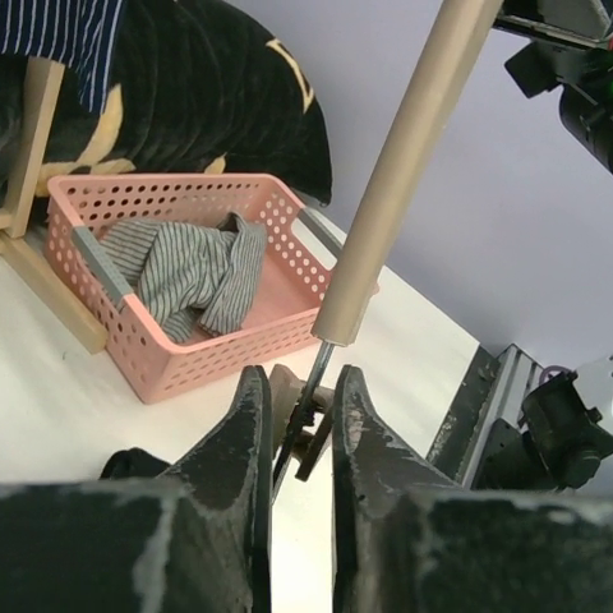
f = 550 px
Operator: how far away is the basket located at (187, 368) from the camera in this shot
Report lengths in inches. Tell me briefly.
Robot: Looks like 17.5 in.
Operator: Is the gripper more to the left than the basket located at (187, 368) is? Answer yes or no.
Robot: No
